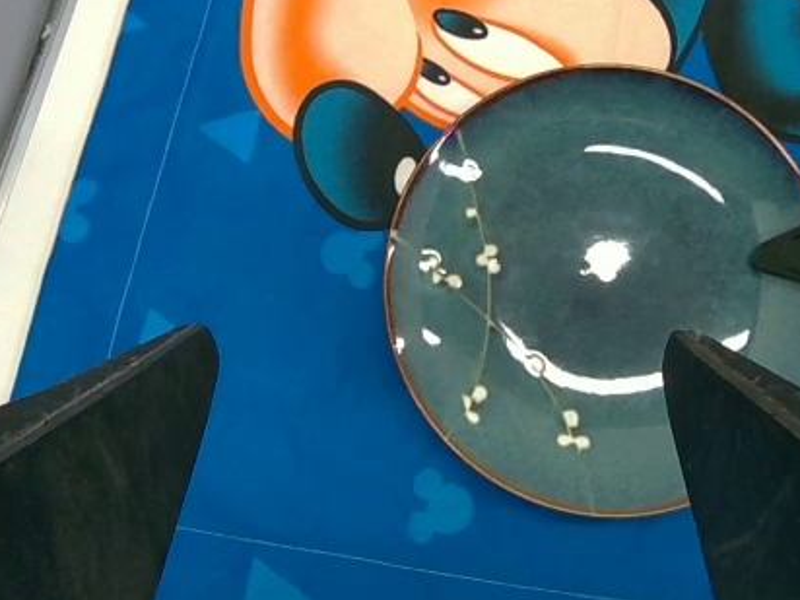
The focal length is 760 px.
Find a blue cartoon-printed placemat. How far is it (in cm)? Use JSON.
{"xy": [334, 529], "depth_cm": 38.1}
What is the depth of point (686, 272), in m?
0.390
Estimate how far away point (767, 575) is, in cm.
9.9
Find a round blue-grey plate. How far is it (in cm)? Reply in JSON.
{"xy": [585, 218], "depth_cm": 39.8}
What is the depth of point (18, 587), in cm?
8.5
